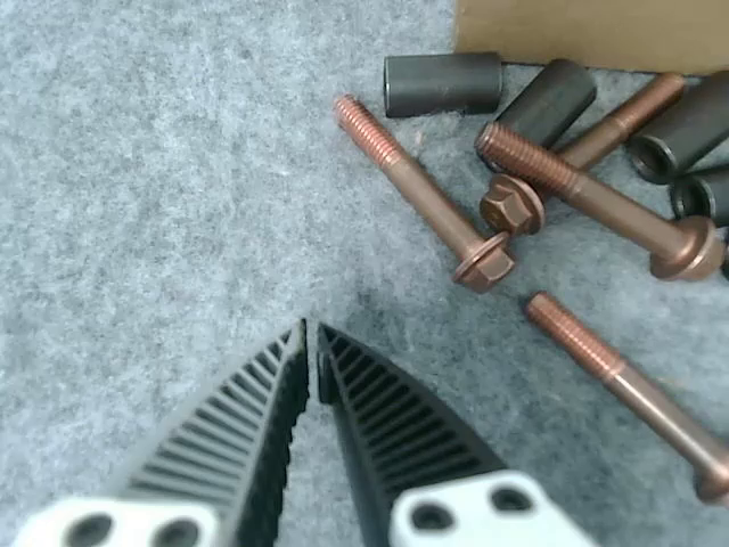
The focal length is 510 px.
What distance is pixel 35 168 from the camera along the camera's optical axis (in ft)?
0.562

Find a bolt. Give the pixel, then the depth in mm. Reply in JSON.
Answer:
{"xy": [422, 188], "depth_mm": 150}

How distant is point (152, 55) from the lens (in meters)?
0.176

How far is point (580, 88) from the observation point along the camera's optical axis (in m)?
0.147

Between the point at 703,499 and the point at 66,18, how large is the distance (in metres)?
0.253

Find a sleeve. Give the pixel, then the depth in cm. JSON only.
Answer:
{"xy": [443, 83], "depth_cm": 15.1}

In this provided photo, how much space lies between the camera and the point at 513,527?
7.1cm

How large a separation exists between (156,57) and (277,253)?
82mm

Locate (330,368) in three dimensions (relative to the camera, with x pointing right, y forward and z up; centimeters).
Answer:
(-0.8, 11.8, -2.0)

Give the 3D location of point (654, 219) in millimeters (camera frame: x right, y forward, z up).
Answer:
(80, 142, 17)

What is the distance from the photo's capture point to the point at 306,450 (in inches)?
6.04

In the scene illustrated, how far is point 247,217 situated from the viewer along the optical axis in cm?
16.3

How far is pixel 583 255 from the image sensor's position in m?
0.156

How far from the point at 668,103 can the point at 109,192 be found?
0.175 meters

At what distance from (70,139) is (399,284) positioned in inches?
4.73

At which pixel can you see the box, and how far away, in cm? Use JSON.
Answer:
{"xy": [592, 27], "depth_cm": 14.3}

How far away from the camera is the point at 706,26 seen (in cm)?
13.7
